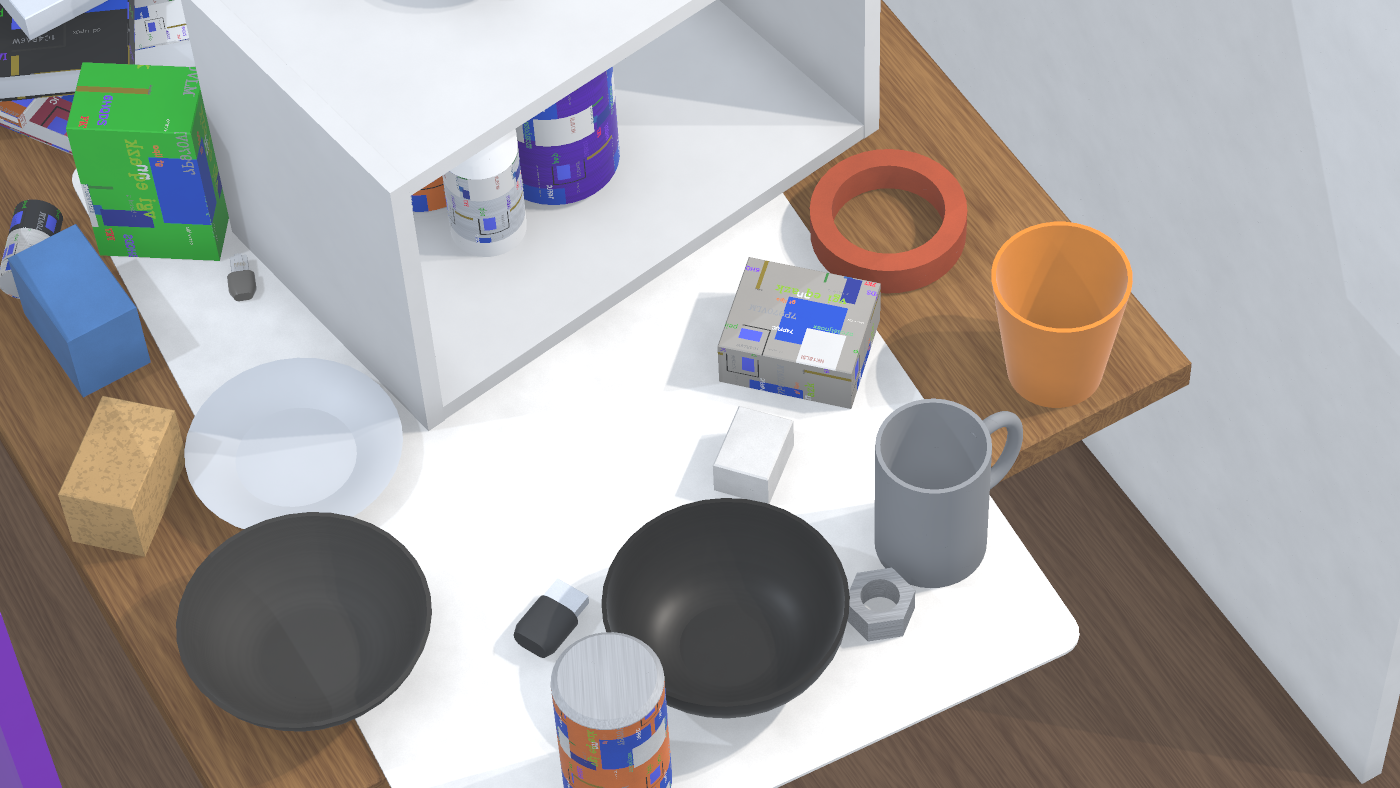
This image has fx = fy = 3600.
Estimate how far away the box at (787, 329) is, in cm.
233.4
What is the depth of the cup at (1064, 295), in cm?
234.7
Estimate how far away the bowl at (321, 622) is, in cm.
221.1
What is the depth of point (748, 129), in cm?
246.7
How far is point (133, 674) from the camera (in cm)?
312.5
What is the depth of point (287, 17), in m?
2.233
